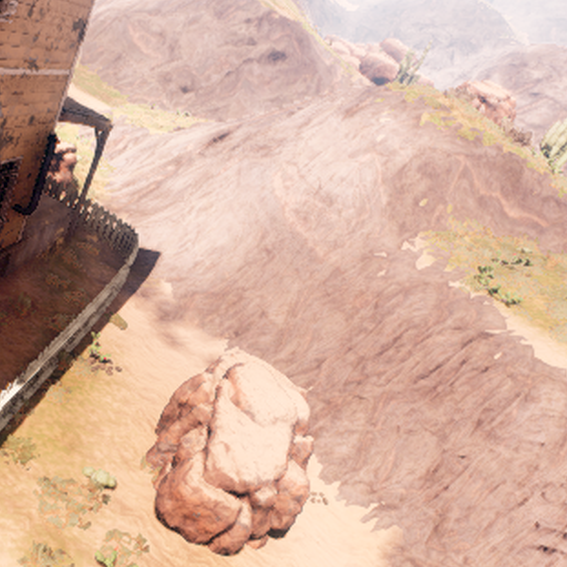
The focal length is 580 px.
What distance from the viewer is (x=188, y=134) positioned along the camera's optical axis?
27527 mm

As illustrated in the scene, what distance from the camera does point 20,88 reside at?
10667mm

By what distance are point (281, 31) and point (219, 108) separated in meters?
8.84

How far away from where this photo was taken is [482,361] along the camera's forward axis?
14199mm

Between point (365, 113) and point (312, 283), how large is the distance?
22.5ft

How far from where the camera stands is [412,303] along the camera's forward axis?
52.9 ft

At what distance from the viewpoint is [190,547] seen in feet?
30.6

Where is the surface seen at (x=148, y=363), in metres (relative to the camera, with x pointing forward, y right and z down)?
(13.90, -3.33, 1.99)

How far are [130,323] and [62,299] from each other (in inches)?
73.4

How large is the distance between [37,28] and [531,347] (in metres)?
12.2

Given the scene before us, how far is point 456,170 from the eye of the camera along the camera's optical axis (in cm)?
2073

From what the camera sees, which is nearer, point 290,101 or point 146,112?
point 146,112

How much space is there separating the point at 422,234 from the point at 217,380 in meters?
8.98

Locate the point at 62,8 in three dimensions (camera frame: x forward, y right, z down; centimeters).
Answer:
(1105, -406, -487)

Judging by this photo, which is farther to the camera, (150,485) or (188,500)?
(150,485)

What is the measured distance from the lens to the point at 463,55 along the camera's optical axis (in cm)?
8111

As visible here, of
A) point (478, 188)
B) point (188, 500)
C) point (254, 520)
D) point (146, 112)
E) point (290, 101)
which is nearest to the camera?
point (188, 500)

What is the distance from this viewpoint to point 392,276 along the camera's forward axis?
17.2m

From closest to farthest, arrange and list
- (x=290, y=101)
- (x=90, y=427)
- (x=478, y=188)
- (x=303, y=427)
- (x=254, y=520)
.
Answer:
(x=254, y=520) → (x=90, y=427) → (x=303, y=427) → (x=478, y=188) → (x=290, y=101)

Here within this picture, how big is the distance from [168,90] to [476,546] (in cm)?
3876

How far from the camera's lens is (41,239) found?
50.7ft

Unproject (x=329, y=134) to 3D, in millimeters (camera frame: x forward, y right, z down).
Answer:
(20995, 1290, -4706)

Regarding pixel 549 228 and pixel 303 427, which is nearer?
pixel 303 427
